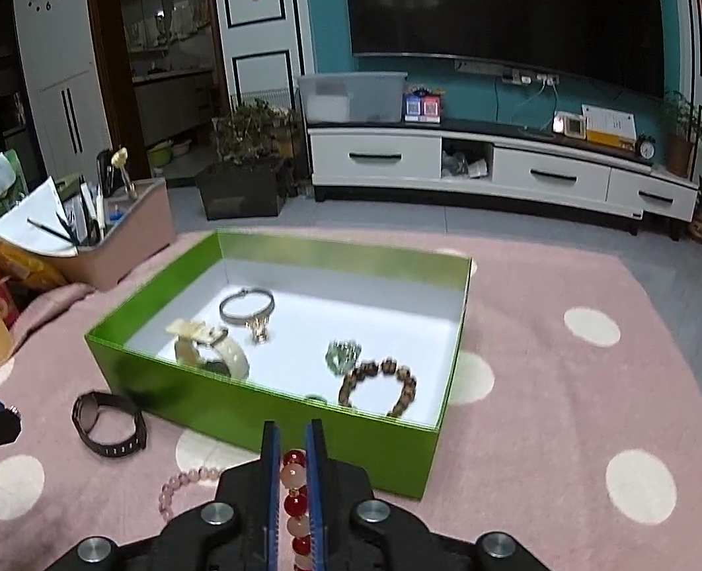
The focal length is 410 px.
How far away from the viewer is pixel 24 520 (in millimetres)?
191

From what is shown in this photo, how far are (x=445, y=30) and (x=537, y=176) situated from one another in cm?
81.3

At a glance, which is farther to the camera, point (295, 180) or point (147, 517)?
point (295, 180)

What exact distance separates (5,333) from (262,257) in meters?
0.34

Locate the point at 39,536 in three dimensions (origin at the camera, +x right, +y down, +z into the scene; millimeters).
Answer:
(-217, 176, 183)

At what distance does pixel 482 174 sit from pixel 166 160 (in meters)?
2.50

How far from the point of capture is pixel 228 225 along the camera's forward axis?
1.78m

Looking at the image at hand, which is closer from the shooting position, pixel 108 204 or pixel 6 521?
pixel 6 521

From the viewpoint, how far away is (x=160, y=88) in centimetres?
277.1

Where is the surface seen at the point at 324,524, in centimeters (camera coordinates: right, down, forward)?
(-0.4, 4.4, 6.6)

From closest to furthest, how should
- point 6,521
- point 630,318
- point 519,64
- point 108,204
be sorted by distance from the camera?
point 6,521
point 630,318
point 108,204
point 519,64

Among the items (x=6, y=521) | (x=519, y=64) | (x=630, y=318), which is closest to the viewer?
(x=6, y=521)

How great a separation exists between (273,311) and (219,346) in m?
0.13

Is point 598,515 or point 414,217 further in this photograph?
point 414,217

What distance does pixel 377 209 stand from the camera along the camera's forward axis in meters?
1.87

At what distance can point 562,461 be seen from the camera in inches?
9.94

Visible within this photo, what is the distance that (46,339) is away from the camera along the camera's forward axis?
0.38 metres

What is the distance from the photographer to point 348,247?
0.39 m

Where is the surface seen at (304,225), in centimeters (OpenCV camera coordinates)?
(-19.5, -25.6, 172.5)

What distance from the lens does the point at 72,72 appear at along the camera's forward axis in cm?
200.3

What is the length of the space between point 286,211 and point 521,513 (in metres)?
1.78

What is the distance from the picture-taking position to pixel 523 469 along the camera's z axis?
25.0 cm

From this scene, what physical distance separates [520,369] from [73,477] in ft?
1.27
